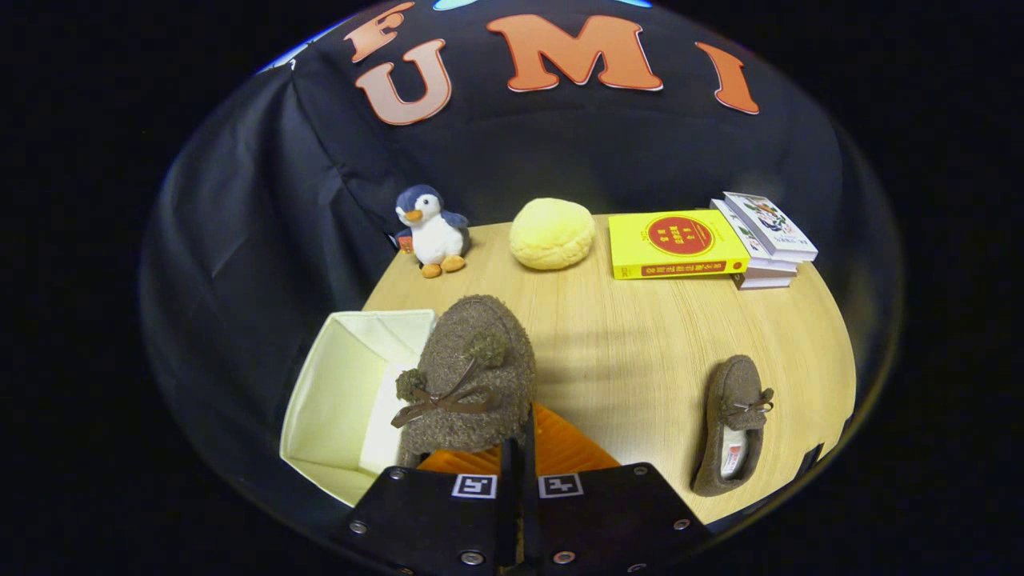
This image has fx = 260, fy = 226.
To tow the yellow book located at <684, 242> further from the centre of the photo, which side of it should the rope be tied to, left or right?

Right

Pushing it away from the image centre, which direction does the storage box located at <339, 434> go: left or right?

Left

Counting items across the picture from one side, which side, right or left, should you count from for the yellow book to be counted before the toy penguin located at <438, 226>?

Right

